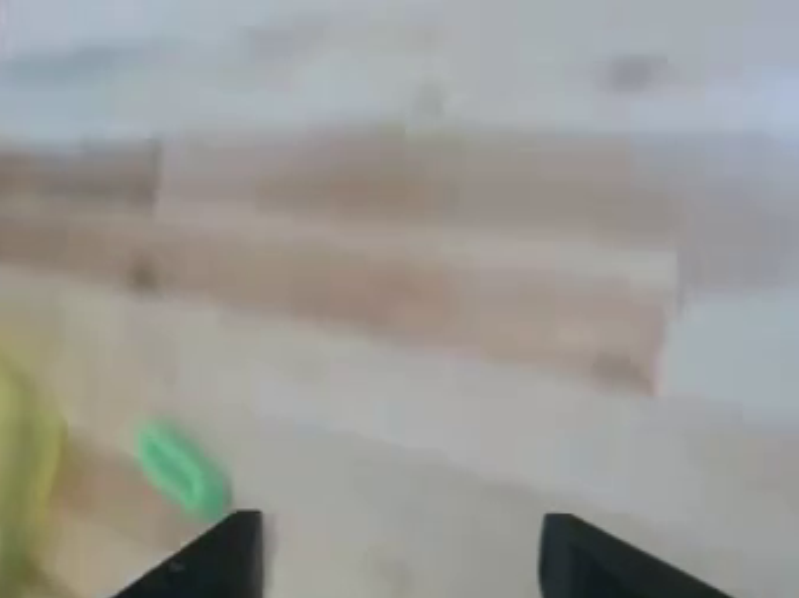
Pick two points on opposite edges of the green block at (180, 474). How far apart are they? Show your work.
Physical size: about 2.9 cm
Opposite edges: (162, 493), (203, 451)
Apparent size = sqrt((203 - 162)^2 + (493 - 451)^2) = 59 px
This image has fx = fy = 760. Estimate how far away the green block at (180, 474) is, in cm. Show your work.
Depth = focal length * physical size / apparent size = 760 * 2.9 / 59 = 37.4 cm
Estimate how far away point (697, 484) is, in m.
0.238
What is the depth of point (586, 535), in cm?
9.5
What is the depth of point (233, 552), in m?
0.090
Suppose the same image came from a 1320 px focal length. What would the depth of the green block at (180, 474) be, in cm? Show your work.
Depth = focal length * physical size / apparent size = 1320 * 2.9 / 59 = 64.9 cm
